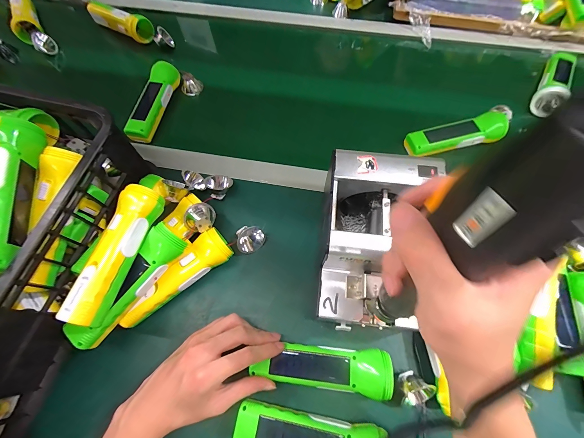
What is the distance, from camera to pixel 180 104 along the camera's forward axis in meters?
0.538

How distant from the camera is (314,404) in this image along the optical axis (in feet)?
1.081

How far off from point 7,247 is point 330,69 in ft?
2.517

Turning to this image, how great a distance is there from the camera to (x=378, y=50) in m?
0.722

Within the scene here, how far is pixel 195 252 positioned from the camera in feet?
1.198

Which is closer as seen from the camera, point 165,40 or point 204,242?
point 204,242

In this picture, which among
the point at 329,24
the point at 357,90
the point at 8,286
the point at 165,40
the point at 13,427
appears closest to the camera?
the point at 8,286

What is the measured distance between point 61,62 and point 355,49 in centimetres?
72.5

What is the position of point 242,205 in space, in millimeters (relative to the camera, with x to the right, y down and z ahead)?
(-81, -22, 442)

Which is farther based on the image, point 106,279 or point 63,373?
point 63,373

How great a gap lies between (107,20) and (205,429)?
0.819 m

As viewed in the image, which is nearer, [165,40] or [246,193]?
[246,193]

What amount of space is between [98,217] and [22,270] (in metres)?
0.108

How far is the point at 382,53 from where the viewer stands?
73.1 centimetres

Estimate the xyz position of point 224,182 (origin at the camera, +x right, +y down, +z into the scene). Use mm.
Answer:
(-109, -59, 436)

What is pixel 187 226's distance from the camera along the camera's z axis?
0.383 meters

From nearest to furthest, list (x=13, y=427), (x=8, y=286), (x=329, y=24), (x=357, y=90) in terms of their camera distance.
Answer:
(x=8, y=286), (x=13, y=427), (x=329, y=24), (x=357, y=90)

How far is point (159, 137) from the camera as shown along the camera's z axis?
1.710ft

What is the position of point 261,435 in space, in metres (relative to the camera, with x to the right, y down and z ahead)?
(-0.034, 0.234, 0.297)

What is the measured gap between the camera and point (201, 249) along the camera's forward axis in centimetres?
36.6

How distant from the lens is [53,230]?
0.292 m

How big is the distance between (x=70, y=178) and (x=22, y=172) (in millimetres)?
46

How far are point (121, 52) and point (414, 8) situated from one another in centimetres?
77.1
